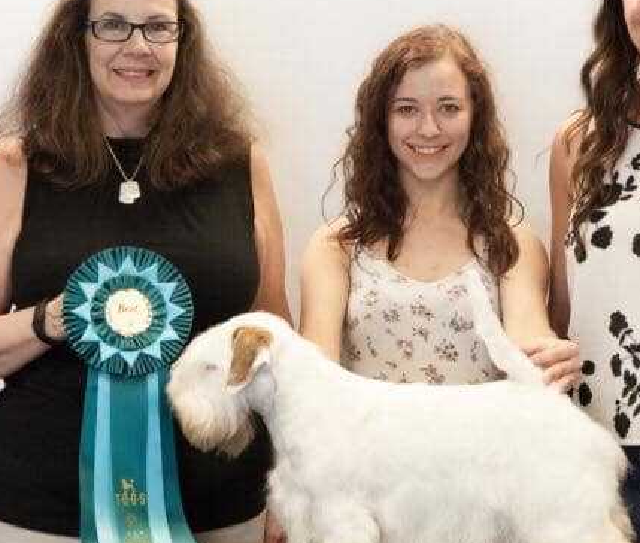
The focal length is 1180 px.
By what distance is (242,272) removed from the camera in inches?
90.3

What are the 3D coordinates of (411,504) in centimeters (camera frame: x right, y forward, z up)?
(14, 178, -35)

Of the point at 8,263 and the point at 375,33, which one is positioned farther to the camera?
the point at 375,33

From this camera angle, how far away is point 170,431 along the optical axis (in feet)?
7.23

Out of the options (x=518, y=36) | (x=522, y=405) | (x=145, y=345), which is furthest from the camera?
(x=518, y=36)

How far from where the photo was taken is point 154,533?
2.14m

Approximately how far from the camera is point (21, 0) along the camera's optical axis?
295 cm

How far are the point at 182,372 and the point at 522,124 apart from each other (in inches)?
51.5

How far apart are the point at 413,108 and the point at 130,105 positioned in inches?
23.0

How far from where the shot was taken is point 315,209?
2.92 m

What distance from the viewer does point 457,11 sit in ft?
9.28

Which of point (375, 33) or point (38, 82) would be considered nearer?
point (38, 82)

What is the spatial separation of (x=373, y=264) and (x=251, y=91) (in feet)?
2.72

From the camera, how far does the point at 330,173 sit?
2903 millimetres

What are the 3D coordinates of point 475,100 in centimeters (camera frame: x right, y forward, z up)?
(30, 224, 33)

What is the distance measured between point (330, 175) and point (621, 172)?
0.91 m

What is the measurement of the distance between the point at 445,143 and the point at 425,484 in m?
0.70

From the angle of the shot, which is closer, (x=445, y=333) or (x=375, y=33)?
(x=445, y=333)

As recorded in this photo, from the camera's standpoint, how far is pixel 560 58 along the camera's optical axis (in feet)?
9.26

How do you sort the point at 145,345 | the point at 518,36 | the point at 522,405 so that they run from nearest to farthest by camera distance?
1. the point at 522,405
2. the point at 145,345
3. the point at 518,36

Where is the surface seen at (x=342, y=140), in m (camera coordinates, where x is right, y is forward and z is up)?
(0.05, 2.88, 0.32)

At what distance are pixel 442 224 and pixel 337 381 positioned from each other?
1.75 feet

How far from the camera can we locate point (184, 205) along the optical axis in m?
2.34
